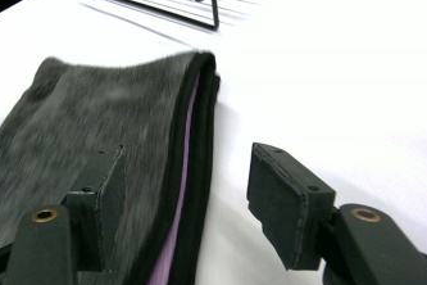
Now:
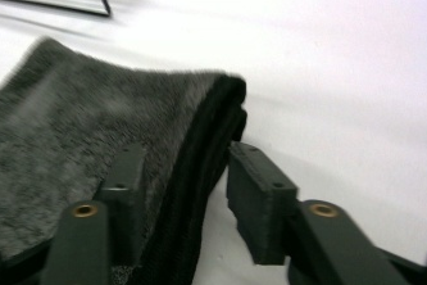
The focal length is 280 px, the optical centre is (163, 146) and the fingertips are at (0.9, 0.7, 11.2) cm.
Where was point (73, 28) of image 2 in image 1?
[175, 35]
